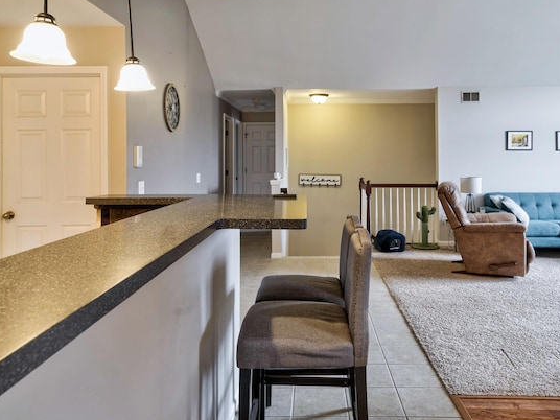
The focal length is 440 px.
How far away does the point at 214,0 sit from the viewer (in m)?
5.11

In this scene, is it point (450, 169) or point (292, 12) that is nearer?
point (292, 12)

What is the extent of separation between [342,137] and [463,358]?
18.3 feet

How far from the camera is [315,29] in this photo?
554 cm

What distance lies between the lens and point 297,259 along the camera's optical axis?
588 centimetres

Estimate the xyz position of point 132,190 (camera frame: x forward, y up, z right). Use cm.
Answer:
(344, 15, -114)

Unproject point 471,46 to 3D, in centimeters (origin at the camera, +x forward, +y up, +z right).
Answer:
(578, 213, 249)

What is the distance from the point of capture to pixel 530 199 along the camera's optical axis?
6285 mm

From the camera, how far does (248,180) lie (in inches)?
351

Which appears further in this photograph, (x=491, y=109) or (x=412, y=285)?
(x=491, y=109)

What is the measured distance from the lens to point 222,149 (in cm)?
739

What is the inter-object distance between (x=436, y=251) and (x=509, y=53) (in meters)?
2.82

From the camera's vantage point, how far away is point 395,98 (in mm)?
7655

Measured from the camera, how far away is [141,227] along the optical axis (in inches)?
56.4

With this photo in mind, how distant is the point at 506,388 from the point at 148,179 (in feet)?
9.82

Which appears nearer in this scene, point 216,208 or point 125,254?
point 125,254

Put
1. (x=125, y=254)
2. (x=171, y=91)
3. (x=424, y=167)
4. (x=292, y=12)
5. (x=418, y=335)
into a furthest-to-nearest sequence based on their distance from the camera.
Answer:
(x=424, y=167)
(x=292, y=12)
(x=171, y=91)
(x=418, y=335)
(x=125, y=254)

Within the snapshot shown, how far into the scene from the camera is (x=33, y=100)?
10.7ft

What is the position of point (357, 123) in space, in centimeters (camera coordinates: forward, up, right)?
(786, 153, 138)

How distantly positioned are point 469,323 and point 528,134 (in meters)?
4.40

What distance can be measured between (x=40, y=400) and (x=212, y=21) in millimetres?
5416

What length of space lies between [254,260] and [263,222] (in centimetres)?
430

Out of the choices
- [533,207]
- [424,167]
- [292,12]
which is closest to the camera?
[292,12]
